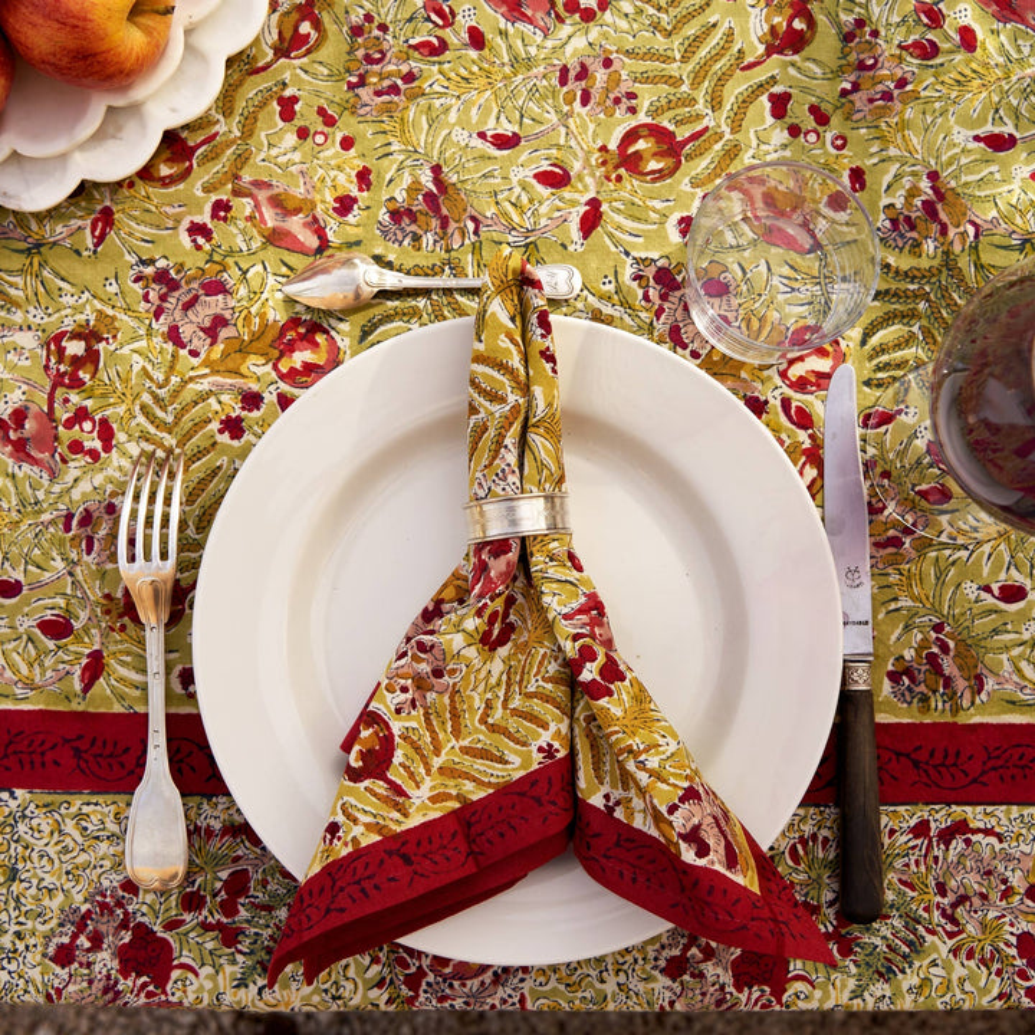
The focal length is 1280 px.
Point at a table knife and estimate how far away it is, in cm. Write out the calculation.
Pixel: (854, 653)
Edges: (841, 364), (863, 920)
Size in the image = √((863 - 841)² + (920 - 364)²) = 556 px
Real size ≈ 24.4 cm
Depth = focal length × real size / size in the image = 1280 × 24.4 / 556 = 56.2 cm
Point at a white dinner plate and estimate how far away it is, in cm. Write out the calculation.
Pixel: (400, 531)
Edges: (199, 594), (837, 594)
Size in the image = 837 - 199 = 638 px
Real size ≈ 27.1 cm
Depth = focal length × real size / size in the image = 1280 × 27.1 / 638 = 54.4 cm
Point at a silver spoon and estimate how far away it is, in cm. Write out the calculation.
Pixel: (373, 278)
Edges: (281, 286), (580, 281)
Size in the image = √((580 - 281)² + (286 - 281)²) = 299 px
Real size ≈ 13.4 cm
Depth = focal length × real size / size in the image = 1280 × 13.4 / 299 = 57.4 cm
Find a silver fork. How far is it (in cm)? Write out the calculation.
Pixel: (153, 608)
Edges: (153, 453), (157, 889)
Size in the image = √((157 - 153)² + (889 - 453)²) = 436 px
Real size ≈ 19.0 cm
Depth = focal length × real size / size in the image = 1280 × 19.0 / 436 = 55.8 cm
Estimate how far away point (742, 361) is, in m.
0.58
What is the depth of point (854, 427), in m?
0.57
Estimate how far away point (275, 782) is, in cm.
53.5
